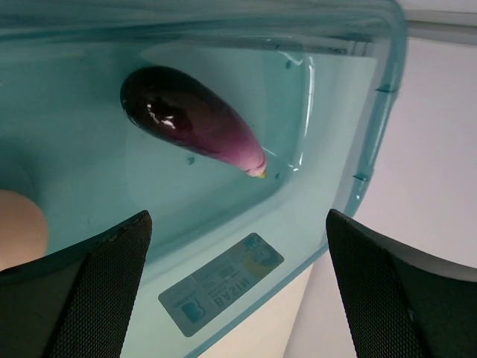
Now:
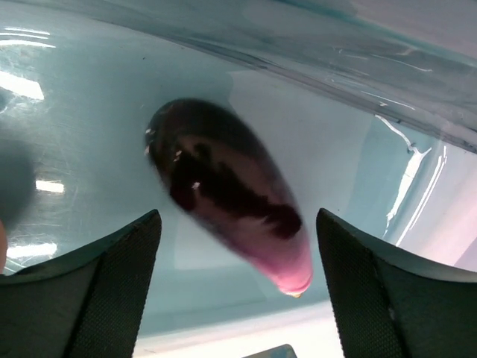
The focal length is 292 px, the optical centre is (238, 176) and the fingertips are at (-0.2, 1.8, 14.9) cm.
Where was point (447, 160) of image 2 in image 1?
[316, 66]
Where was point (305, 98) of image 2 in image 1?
[215, 51]
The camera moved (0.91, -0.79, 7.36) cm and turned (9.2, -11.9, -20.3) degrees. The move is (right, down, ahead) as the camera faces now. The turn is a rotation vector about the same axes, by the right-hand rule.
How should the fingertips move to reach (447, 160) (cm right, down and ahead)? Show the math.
In image 1: (316, 66)
Lens distortion: too large to triangulate
Estimated depth ~ 22.9 cm
Right of the camera ~ 16.8 cm
Down from the camera ~ -1.2 cm
From the fingertips = (right, down, depth) - fingertips = (16.8, -1.2, 22.9) - (-0.2, 1.8, 14.9) = (17.0, -3.0, 8.0) cm
Between the fingers? no
